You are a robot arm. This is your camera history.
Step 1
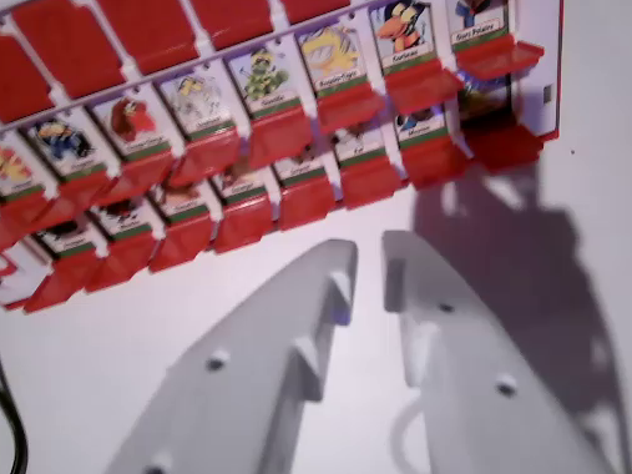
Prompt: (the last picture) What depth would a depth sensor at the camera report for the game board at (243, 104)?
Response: ~19.1 cm

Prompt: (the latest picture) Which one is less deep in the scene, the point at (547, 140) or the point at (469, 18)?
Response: The point at (469, 18)

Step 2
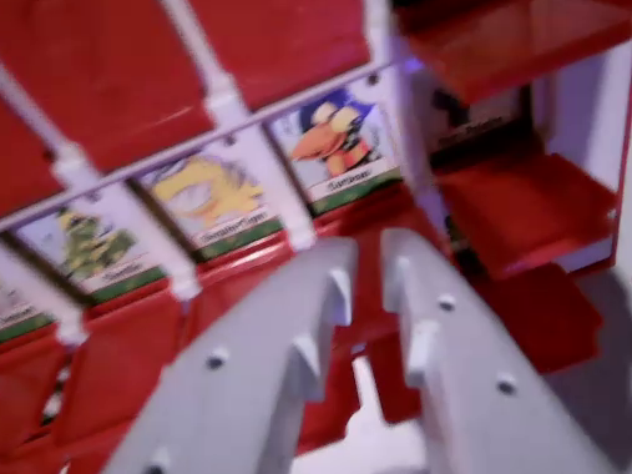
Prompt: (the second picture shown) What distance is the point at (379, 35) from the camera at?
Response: ~7.6 cm

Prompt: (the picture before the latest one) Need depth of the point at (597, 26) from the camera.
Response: ~21.5 cm

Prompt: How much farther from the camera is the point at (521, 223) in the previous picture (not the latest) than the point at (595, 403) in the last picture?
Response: 7.8 cm

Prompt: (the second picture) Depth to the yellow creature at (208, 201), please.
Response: ~10.4 cm

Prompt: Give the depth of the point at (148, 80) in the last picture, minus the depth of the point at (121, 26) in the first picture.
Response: -8.6 cm

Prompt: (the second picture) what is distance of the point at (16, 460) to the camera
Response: ~9.5 cm

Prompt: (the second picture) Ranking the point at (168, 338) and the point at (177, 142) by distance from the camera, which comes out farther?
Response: The point at (168, 338)

